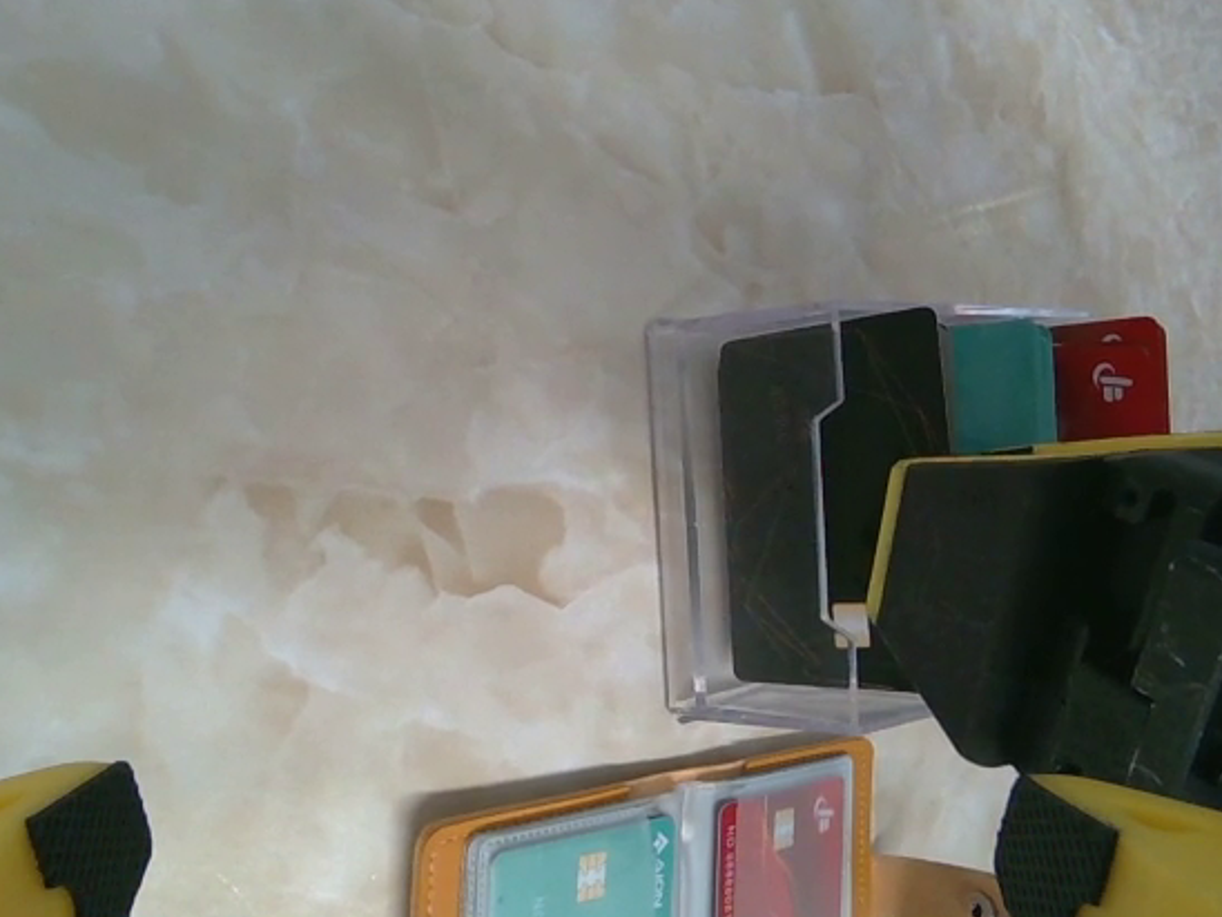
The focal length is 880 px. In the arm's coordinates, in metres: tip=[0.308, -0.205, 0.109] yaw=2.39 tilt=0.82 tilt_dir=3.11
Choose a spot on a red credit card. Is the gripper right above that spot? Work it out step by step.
Red credit card: at (781, 911)
Where the gripper would land: (257, 687)
Offset right in the image ~ 0.142 m
Offset up in the image ~ -0.074 m
Image right, in the arm's axes = (cos(yaw), sin(yaw)) = (cos(2.39), sin(2.39)) = (-0.731, 0.683)
Image up, in the arm's axes = (-sin(yaw), cos(yaw)) = (-0.683, -0.731)
Move = offset right * image right + offset up * image up = 0.142 * (-0.731, 0.683) + (-0.074) * (-0.683, -0.731) = (-0.053, 0.151) m
New position = tip + move = (0.308, -0.205) + (-0.053, 0.151) = (0.255, -0.054) m
Distance to move = sqrt((-0.053)**2 + 0.151**2) = 0.160 m
Lined up (within 0.02 m)? 0.160 >= 0.02, so no
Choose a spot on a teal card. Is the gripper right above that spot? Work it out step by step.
Teal card: at (583, 904)
Where the gripper would land: (257, 687)
Offset right in the image ~ 0.072 m
Offset up in the image ~ -0.055 m
Image right, in the arm's axes = (cos(yaw), sin(yaw)) = (cos(2.39), sin(2.39)) = (-0.731, 0.683)
Image up, in the arm's axes = (-sin(yaw), cos(yaw)) = (-0.683, -0.731)
Move = offset right * image right + offset up * image up = 0.072 * (-0.731, 0.683) + (-0.055) * (-0.683, -0.731) = (-0.015, 0.089) m
New position = tip + move = (0.308, -0.205) + (-0.015, 0.089) = (0.293, -0.116) m
Distance to move = sqrt((-0.015)**2 + 0.089**2) = 0.090 m
Lined up (within 0.02 m)? 0.090 >= 0.02, so no
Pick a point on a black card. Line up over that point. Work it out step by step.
Black card: at (774, 375)
Where the gripper would land: (257, 687)
Offset right in the image ~ 0.113 m
Offset up in the image ~ 0.069 m
Image right, in the arm's axes = (cos(yaw), sin(yaw)) = (cos(2.39), sin(2.39)) = (-0.731, 0.683)
Image up, in the arm's axes = (-sin(yaw), cos(yaw)) = (-0.683, -0.731)
Move = offset right * image right + offset up * image up = 0.113 * (-0.731, 0.683) + 0.069 * (-0.683, -0.731) = (-0.130, 0.027) m
New position = tip + move = (0.308, -0.205) + (-0.130, 0.027) = (0.178, -0.178) m
Distance to move = sqrt((-0.130)**2 + 0.027**2) = 0.133 m
Lined up before moving (within 0.02 m)? 0.133 >= 0.02, so no
